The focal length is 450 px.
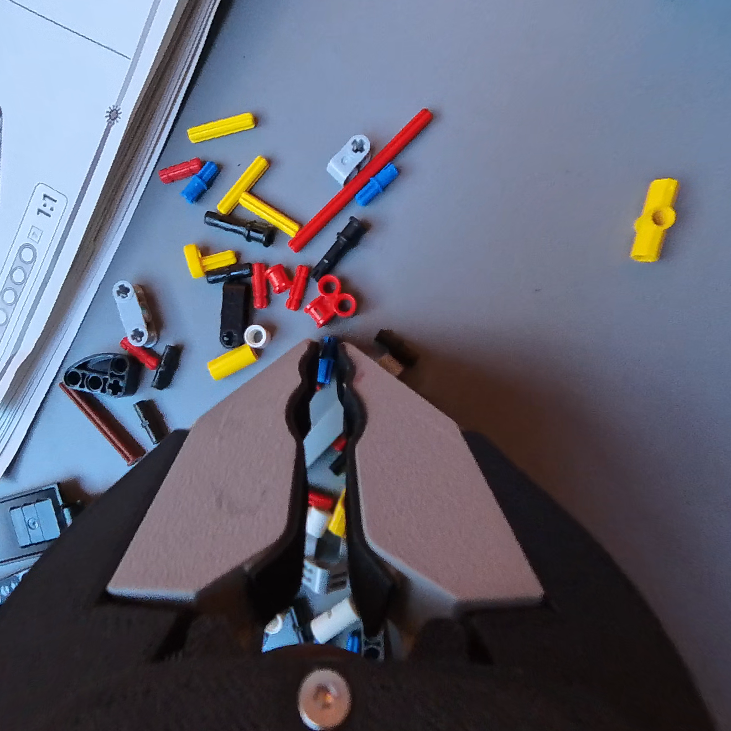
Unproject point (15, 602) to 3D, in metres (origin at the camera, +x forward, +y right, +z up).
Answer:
(0.057, -0.050, -0.034)

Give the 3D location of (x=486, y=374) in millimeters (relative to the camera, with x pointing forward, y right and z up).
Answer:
(155, 40, -4)

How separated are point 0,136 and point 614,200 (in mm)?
208

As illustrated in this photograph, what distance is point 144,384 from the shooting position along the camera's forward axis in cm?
15.5

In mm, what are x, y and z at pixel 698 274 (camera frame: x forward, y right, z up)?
(155, 106, 28)

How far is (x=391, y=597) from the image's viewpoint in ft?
0.23

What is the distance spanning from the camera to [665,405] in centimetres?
15.4

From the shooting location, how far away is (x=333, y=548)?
0.15 m

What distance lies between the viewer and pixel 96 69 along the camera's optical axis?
0.472 feet

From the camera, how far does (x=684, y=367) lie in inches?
6.08

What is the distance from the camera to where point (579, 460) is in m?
0.15

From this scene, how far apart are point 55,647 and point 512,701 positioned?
2.23 inches

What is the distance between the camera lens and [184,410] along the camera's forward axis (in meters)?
0.15

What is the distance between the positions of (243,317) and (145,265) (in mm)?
44

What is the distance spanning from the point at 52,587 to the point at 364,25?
0.601 feet

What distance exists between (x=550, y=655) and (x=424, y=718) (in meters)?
0.02

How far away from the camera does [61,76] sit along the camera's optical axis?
0.14 meters

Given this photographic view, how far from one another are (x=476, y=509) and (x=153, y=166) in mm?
157
